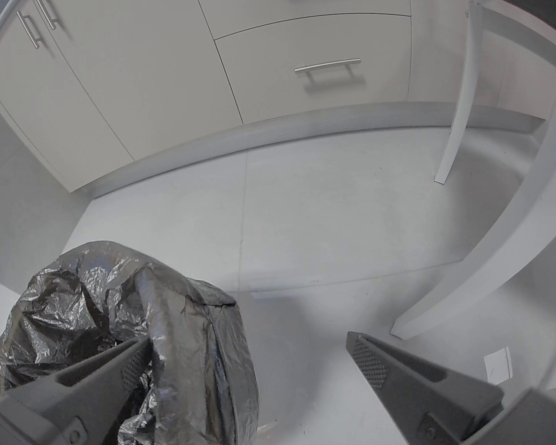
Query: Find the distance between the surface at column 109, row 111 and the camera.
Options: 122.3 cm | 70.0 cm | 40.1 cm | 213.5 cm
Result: 40.1 cm
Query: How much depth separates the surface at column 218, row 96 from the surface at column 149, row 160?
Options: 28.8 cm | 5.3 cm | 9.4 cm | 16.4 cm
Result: 16.4 cm
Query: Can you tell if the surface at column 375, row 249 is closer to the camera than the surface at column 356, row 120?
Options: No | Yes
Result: Yes
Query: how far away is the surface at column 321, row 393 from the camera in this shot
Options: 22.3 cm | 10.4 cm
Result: 22.3 cm
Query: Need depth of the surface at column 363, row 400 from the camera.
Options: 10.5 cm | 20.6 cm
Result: 20.6 cm
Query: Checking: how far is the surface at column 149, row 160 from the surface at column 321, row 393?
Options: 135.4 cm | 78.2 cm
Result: 78.2 cm
